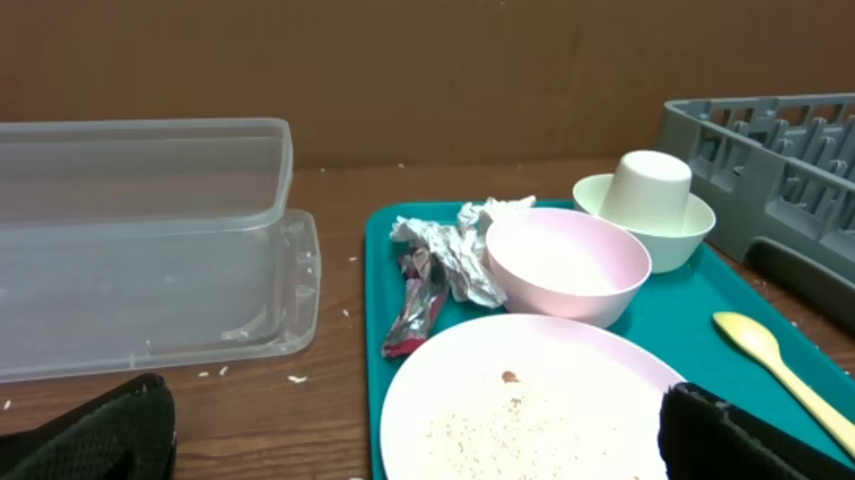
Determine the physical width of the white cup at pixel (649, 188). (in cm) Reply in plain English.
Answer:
I'd put it at 6.1 cm.
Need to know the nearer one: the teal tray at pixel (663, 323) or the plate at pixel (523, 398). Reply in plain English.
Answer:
The plate is closer.
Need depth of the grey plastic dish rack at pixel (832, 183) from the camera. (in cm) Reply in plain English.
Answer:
Looks like 38.7 cm.
